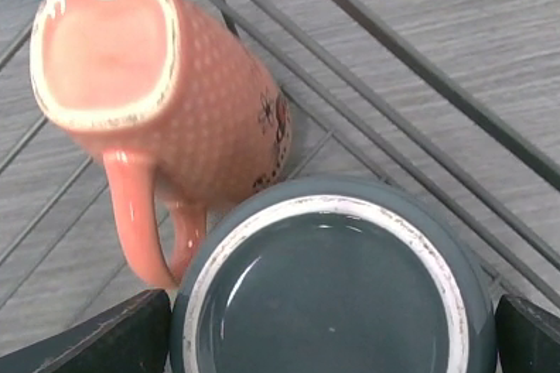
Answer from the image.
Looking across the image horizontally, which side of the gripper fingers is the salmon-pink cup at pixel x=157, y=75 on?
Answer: left
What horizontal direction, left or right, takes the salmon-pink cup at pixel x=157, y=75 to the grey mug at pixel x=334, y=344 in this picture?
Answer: right
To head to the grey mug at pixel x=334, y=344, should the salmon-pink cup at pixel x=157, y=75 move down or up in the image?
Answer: down
